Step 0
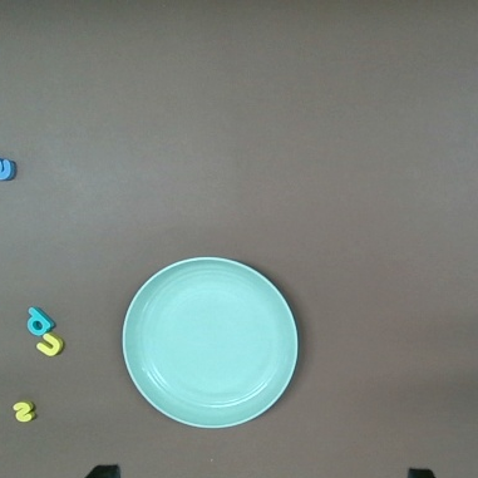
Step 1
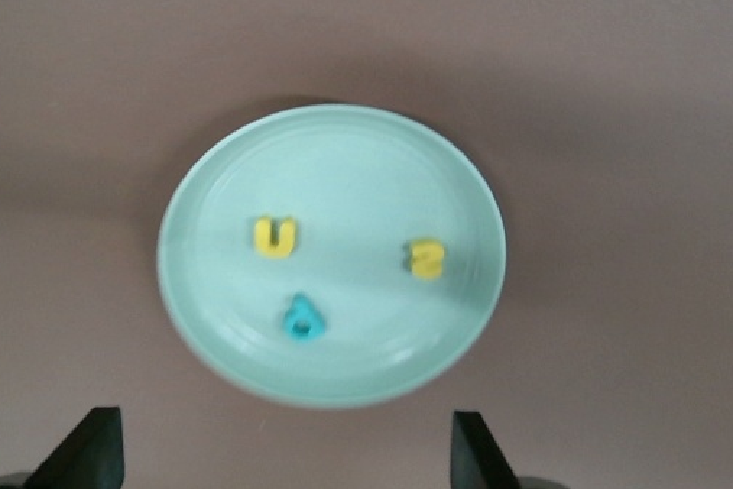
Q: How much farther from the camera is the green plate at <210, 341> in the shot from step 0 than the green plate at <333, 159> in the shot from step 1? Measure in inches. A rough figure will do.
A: 10
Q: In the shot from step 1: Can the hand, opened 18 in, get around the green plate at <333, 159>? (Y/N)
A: Y
